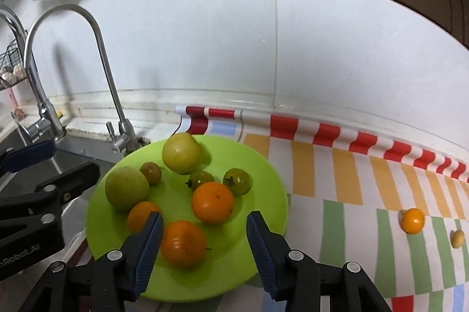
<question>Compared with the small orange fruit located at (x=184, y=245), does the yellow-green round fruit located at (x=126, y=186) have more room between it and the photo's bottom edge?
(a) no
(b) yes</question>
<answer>b</answer>
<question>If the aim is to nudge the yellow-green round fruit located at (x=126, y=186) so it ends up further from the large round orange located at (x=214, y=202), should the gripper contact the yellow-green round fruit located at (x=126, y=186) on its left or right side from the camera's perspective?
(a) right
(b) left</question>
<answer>a</answer>
